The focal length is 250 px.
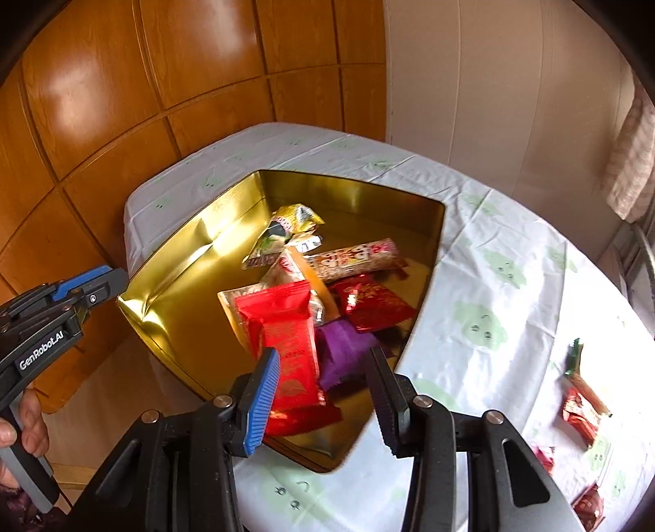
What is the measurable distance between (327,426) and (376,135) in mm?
1486

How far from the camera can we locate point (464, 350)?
0.635ft

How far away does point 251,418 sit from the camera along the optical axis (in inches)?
2.69

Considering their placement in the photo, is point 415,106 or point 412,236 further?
point 415,106

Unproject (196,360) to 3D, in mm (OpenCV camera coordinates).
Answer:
(-121, 72, 215)

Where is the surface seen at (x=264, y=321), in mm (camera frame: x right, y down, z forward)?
(-44, 27, 190)

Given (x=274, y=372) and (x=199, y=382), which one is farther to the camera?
(x=199, y=382)

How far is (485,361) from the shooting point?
0.184m

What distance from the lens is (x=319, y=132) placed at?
557 millimetres

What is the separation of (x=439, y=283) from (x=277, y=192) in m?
0.261

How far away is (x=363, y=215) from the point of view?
315mm

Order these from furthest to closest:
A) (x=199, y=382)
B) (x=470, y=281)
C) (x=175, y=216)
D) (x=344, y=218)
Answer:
(x=175, y=216), (x=344, y=218), (x=470, y=281), (x=199, y=382)

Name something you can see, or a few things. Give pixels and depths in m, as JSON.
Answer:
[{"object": "red packet", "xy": [286, 348], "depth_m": 0.179}, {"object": "gold tin", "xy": [171, 287], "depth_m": 0.275}]

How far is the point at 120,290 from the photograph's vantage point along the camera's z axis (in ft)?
0.467

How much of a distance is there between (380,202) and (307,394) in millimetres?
231

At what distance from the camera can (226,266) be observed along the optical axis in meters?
0.290

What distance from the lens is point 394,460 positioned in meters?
0.147

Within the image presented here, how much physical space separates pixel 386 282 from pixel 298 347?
11.7 cm
